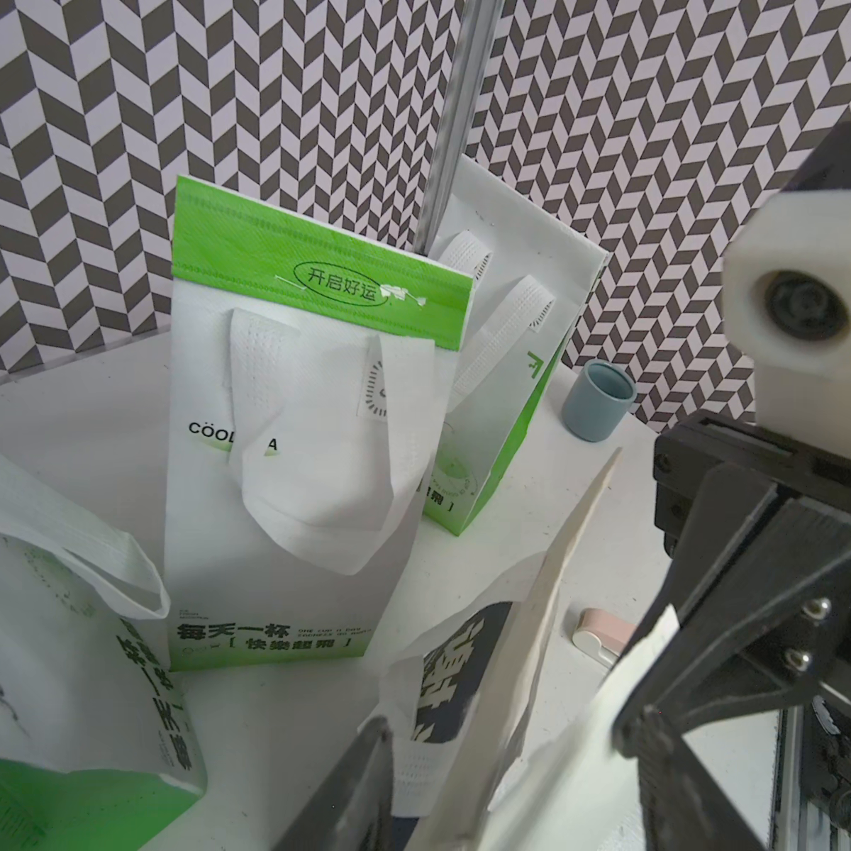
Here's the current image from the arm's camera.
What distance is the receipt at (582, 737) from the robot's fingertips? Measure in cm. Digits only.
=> 3.0
